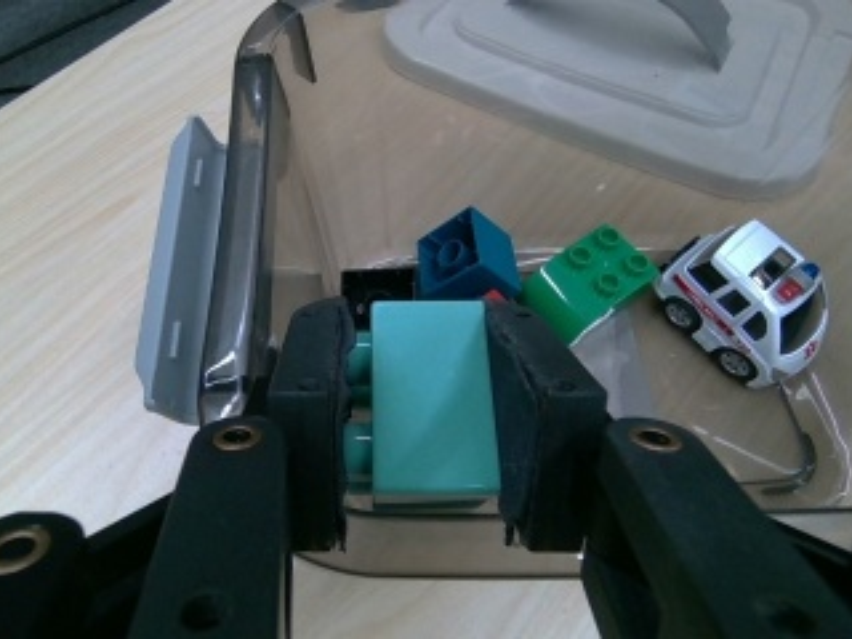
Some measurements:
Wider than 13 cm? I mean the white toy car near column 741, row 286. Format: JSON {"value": false}
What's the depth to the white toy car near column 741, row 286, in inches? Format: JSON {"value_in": 8.5}
